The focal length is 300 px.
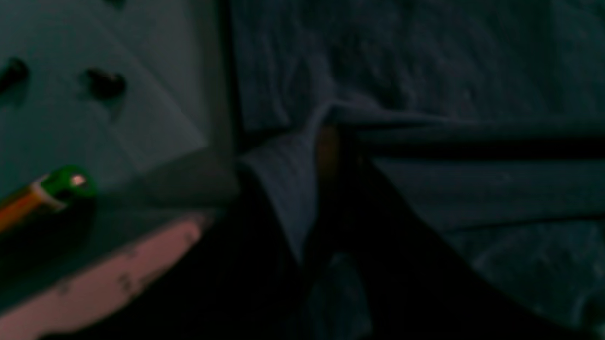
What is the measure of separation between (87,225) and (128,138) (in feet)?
0.125

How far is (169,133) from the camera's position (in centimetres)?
12.8

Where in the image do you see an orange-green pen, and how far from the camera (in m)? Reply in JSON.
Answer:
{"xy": [31, 201], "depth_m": 0.112}

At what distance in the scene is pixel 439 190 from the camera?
0.387 feet

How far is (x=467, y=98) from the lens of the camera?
0.124 metres

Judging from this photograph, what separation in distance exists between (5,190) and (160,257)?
74 mm

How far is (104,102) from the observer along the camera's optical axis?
129mm

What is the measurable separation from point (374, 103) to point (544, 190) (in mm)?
83

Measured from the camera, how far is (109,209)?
12.5 cm

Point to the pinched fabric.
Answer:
(299, 180)

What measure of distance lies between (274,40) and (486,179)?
0.107 meters

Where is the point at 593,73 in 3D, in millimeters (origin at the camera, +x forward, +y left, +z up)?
(124, -133, 44)

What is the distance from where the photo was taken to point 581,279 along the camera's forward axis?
11.2 cm

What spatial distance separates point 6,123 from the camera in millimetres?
129

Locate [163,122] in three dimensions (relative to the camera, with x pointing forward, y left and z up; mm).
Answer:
(128, 57, 20)

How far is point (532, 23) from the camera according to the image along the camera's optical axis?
0.126 meters
